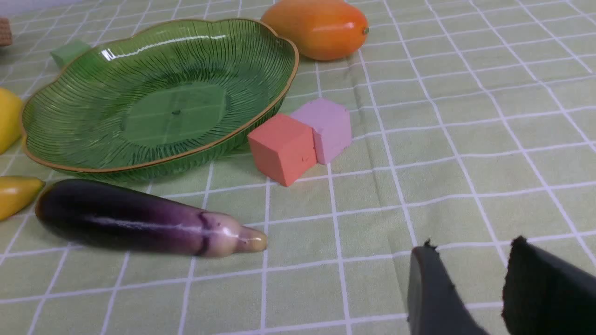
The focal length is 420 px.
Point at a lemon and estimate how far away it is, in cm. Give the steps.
Location: (11, 103)
Edges: (11, 92), (11, 145)
Apparent size = 145 - 92 = 53 px
Physical size ~ 5.2 cm
Distance from the camera = focal length * physical size / apparent size = 420 * 5.2 / 53 = 41.2 cm
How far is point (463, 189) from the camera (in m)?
0.293
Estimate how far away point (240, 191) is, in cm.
32.3
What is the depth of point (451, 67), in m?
0.411
